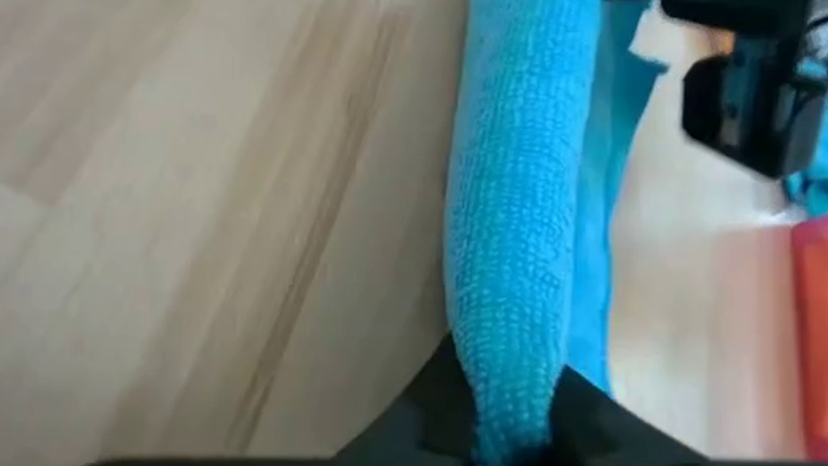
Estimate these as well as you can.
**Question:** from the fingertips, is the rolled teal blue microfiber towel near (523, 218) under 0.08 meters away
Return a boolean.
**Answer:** True

